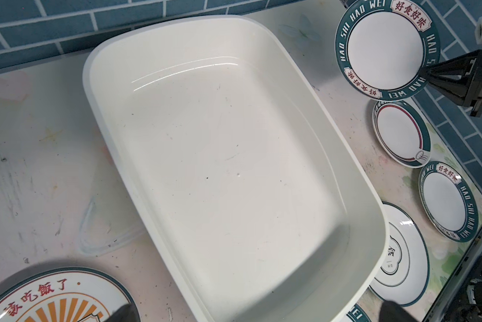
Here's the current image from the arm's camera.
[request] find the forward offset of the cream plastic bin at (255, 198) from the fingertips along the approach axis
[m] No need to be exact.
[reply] Approximately 0.30 m.
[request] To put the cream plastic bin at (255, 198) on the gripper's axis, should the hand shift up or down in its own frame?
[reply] Down.
